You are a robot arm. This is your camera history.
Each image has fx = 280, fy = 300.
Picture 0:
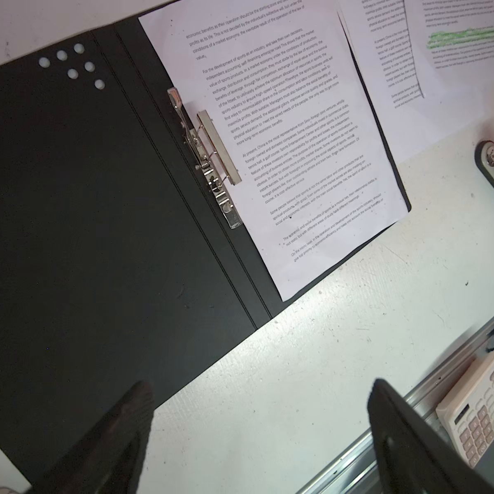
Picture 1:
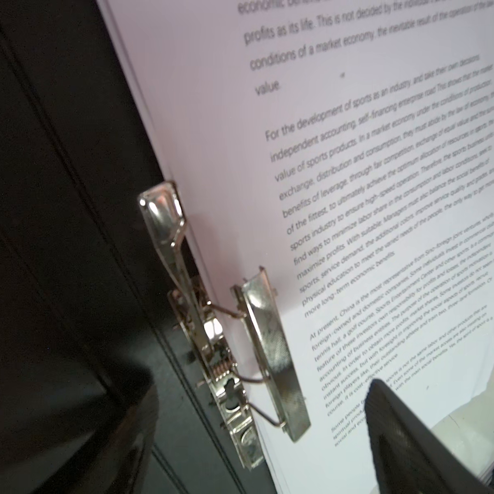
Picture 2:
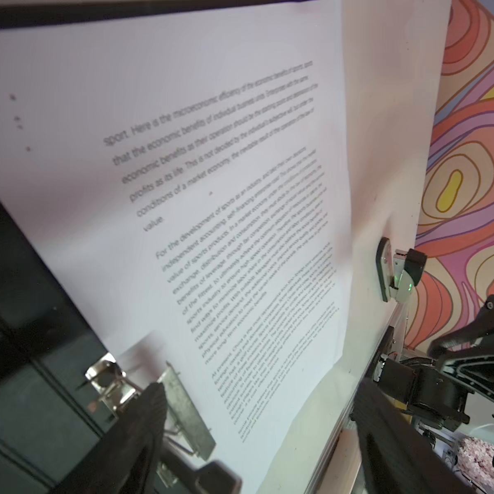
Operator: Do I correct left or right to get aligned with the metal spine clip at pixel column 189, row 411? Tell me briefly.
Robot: Left, as far as I can tell.
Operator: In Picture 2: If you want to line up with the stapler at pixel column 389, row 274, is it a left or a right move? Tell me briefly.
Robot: Going by the photo, right.
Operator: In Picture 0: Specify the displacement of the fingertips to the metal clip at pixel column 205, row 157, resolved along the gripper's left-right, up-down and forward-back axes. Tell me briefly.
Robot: 0.046 m to the left, 0.035 m up and 0.219 m forward.
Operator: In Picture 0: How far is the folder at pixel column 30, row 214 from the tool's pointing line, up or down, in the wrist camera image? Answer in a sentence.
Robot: Moving 0.003 m up aligns it.
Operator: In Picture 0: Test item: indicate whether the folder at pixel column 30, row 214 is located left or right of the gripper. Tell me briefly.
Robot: Looks like left.
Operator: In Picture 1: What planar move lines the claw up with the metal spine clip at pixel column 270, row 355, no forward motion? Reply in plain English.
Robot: Needs 0.006 m to the right and 0.014 m up to point at the metal spine clip at pixel column 270, row 355.
